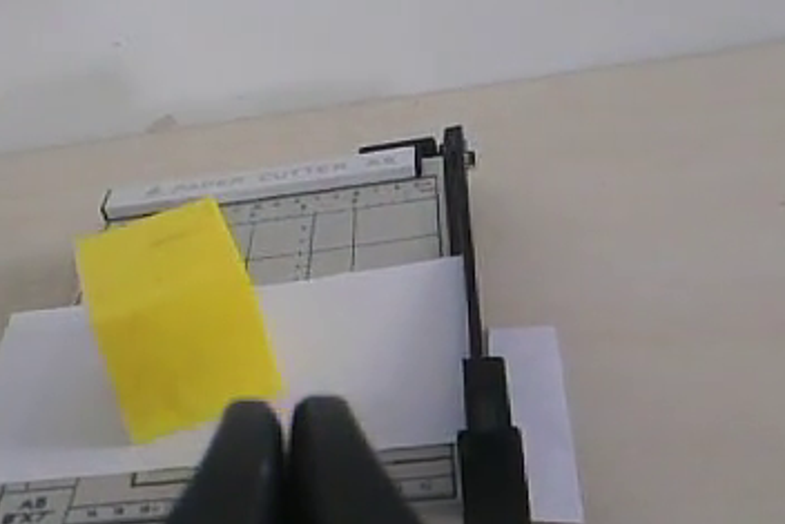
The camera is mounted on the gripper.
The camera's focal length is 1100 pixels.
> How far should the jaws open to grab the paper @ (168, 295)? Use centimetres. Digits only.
6.0
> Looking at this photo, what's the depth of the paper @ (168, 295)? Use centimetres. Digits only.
40.1
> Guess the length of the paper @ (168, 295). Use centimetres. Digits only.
8.4
